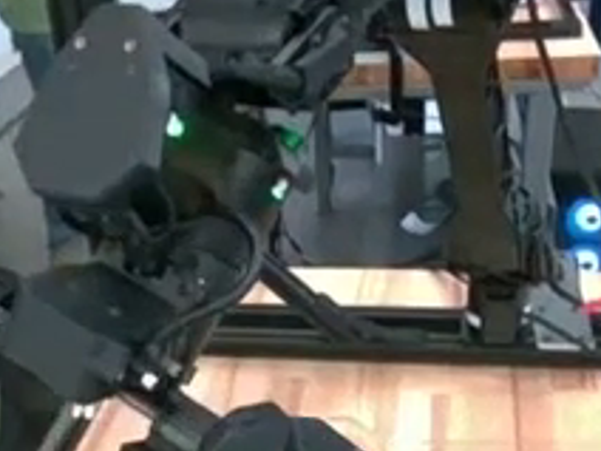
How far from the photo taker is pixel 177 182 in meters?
0.390

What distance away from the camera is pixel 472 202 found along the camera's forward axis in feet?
2.569

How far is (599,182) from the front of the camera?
85.31 inches

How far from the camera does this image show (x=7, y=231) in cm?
315.9

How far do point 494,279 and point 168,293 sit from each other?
19.86 inches

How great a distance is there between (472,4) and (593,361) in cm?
38.9

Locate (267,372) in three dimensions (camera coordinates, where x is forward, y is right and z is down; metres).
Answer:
(0.884, -0.033, 0.142)

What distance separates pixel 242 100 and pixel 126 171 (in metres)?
0.083

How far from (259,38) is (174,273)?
11.1 cm

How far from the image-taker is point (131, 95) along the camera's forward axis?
369mm

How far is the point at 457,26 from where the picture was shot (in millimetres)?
638

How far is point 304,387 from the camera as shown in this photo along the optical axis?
862 millimetres

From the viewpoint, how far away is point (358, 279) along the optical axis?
1025 mm

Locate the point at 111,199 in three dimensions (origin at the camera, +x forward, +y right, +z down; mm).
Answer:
(370, -77, -10)

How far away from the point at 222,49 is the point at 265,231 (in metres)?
0.084

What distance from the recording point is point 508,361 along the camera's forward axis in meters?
0.872

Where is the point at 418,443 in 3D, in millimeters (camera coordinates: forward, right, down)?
(776, 97, 184)
